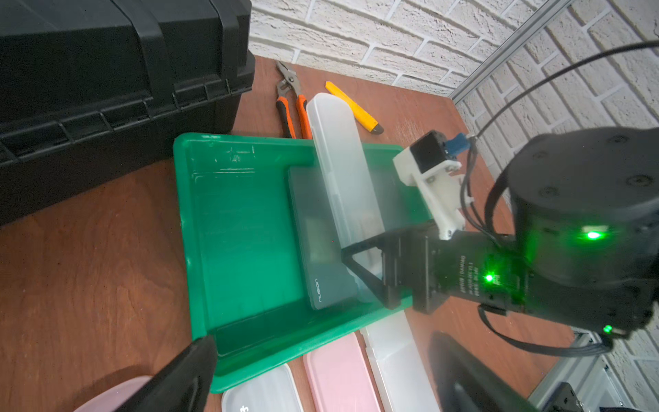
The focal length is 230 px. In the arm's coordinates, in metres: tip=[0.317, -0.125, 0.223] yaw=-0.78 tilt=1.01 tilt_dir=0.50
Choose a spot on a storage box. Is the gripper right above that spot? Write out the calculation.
Storage box: at (243, 231)
Spot straight below the gripper: (249, 340)
Error right in the image ≈ -0.025 m
Error up in the image ≈ 0.119 m
Image right, in the arm's axes = (cos(yaw), sin(yaw)) = (cos(-0.78), sin(-0.78)) = (0.711, -0.703)
Image up, in the arm's axes = (-sin(yaw), cos(yaw)) = (0.703, 0.711)
Move = error right × image right + error up × image up = -0.025 × (0.711, -0.703) + 0.119 × (0.703, 0.711) = (0.066, 0.102) m
Goal = tip + move = (0.317, -0.125) + (0.066, 0.102) = (0.383, -0.023) m
Length of the move = √(0.066² + 0.102²) = 0.121 m
Lined up (within 0.02 m)? 0.121 ≥ 0.02, so no
